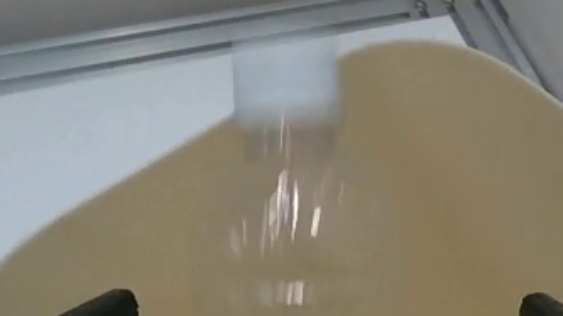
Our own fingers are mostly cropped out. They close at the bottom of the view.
<question>please estimate depth for the white-blue cap
(in inches)</question>
<answer>9.1</answer>
<question>Can you confirm the jaws are lined up with the white-blue cap to within 0.47 inches?</question>
<answer>nope</answer>
